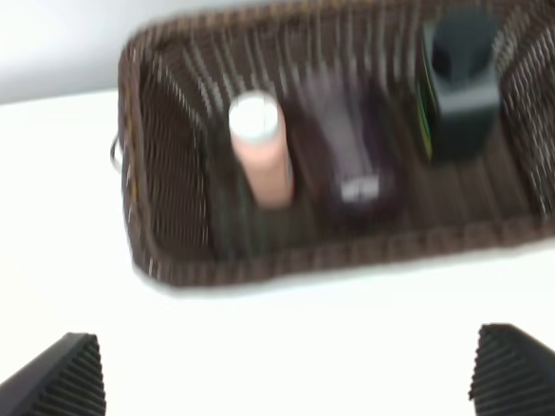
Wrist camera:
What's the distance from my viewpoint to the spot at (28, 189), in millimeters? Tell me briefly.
Estimated at 442 mm.

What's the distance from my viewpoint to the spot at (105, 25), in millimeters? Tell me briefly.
Estimated at 471 mm.

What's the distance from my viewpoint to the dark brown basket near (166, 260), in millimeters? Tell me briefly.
Estimated at 334 mm.

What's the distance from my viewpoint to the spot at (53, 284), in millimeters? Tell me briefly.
Estimated at 412 mm.

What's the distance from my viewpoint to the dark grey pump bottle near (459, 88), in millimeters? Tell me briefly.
Estimated at 369 mm.

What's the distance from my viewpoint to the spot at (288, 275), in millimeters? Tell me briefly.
Estimated at 326 mm.

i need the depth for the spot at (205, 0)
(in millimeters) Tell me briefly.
It's 466 mm away.

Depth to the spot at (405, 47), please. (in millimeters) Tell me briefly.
It's 406 mm away.

